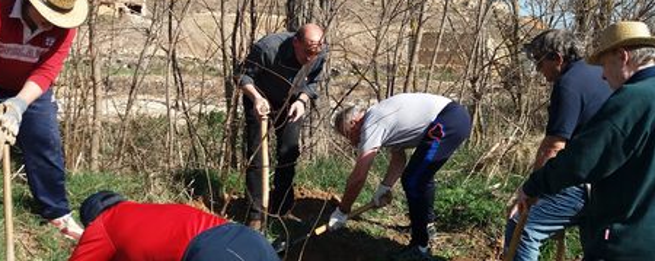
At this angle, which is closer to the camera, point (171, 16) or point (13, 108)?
point (13, 108)

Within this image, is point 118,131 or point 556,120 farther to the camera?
point 118,131

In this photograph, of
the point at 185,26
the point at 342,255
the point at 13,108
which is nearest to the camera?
the point at 13,108

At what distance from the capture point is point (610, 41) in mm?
3256

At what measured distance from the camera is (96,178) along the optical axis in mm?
5979

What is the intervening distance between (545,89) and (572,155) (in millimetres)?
6658

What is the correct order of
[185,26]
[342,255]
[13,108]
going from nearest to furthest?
[13,108]
[342,255]
[185,26]

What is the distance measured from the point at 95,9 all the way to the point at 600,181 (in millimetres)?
4325

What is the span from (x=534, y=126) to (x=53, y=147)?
21.9 feet

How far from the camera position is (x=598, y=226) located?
10.2ft

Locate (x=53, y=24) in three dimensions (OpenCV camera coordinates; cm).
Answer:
(-137, -53, 409)

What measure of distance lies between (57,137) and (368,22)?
13.2ft

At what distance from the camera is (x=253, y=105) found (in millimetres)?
5588

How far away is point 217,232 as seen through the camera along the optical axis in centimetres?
314

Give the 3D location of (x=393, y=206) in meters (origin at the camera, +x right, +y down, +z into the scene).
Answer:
(0.56, 0.64, 6.66)

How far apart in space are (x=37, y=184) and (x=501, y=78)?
5871 mm

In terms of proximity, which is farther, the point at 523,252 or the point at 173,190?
the point at 173,190

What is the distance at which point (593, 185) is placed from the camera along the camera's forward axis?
3.16 m

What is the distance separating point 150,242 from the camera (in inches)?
123

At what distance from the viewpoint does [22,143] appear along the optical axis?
4.52m

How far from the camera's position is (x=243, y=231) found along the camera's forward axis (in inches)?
125

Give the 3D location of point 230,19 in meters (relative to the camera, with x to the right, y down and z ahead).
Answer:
(-0.88, -1.01, 7.34)

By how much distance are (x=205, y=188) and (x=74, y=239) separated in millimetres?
1619
